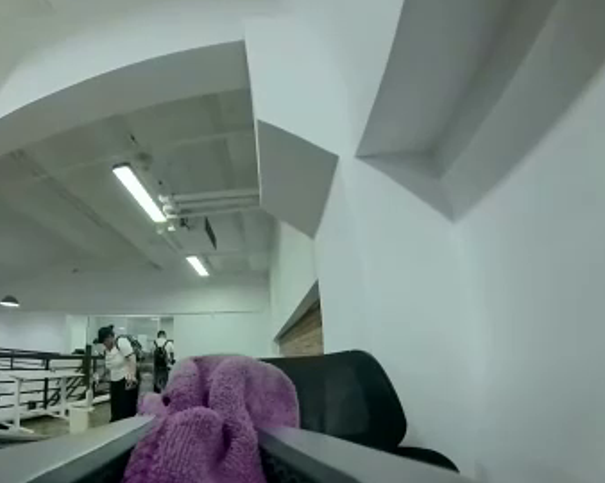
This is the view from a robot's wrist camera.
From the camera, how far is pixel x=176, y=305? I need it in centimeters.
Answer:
411.7cm
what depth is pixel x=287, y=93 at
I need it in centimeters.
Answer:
64.7cm
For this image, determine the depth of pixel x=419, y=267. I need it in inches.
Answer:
19.4in
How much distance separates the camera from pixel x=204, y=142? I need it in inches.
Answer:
101.9in
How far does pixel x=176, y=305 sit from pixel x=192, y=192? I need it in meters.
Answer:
2.040m
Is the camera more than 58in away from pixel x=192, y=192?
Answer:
yes
